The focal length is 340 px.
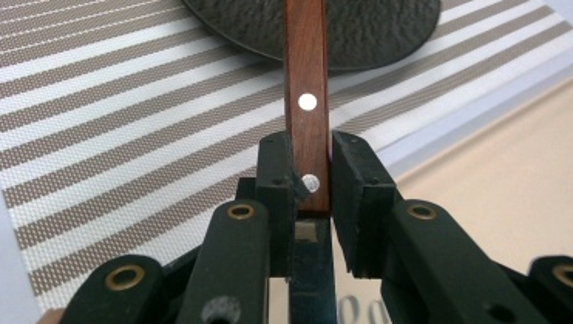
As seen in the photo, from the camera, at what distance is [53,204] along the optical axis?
161mm

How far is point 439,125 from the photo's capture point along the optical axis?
22.9 centimetres

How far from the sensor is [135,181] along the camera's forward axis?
0.570ft

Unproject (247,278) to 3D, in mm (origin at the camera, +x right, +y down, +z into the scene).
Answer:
(-6, 19, 54)

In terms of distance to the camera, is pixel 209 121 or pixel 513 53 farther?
pixel 513 53

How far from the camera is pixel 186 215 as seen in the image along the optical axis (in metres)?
0.171

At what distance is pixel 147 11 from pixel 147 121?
93 millimetres

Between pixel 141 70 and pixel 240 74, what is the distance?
62 millimetres

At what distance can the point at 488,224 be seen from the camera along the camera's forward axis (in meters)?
0.197

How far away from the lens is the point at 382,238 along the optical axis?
0.260 ft

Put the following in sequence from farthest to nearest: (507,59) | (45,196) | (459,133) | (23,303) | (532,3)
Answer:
(532,3), (507,59), (459,133), (45,196), (23,303)

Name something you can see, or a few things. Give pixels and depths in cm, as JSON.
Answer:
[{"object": "black textured plate", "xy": [380, 10], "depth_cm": 25.7}, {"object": "handle", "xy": [305, 64], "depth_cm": 10.5}]

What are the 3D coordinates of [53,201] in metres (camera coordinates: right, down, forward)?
(-0.116, 0.020, 0.162)

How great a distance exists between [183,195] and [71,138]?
70mm

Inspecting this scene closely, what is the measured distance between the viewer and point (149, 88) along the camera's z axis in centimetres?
20.2

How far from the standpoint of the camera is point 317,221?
0.096m

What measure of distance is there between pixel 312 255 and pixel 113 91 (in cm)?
16.8

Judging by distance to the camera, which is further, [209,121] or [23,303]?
[209,121]
